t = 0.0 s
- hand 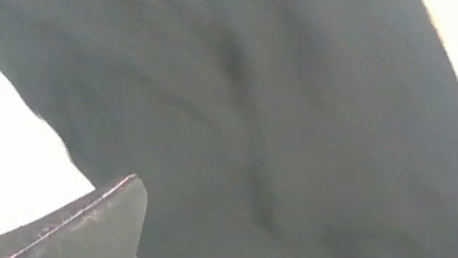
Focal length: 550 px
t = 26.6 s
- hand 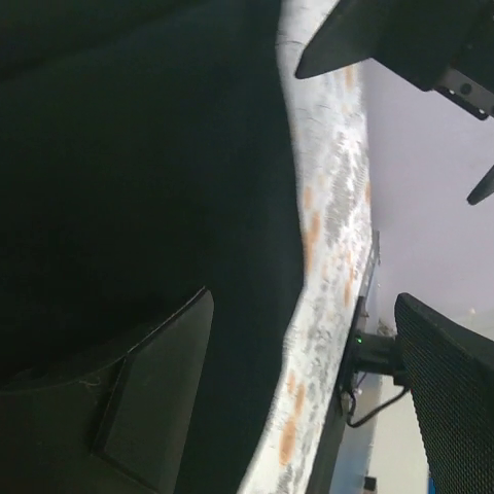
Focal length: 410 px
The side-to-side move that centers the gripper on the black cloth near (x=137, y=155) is 5.9 centimetres left.
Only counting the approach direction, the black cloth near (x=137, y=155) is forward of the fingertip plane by 3.8 centimetres.
